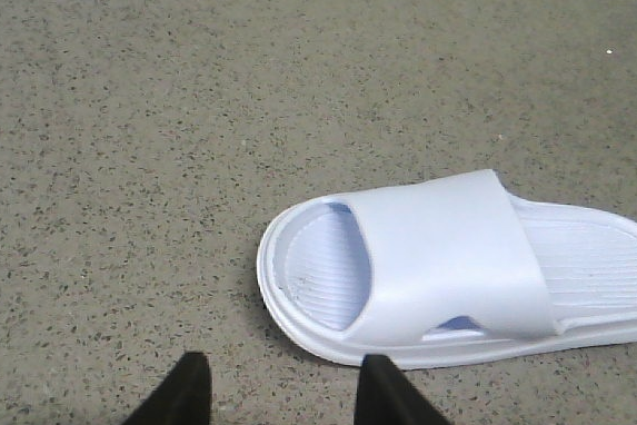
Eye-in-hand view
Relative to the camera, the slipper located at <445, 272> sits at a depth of 24.6 cm.
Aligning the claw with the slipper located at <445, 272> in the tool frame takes 7.2 cm right and 3.0 cm down.
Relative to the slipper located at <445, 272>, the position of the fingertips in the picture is lower.
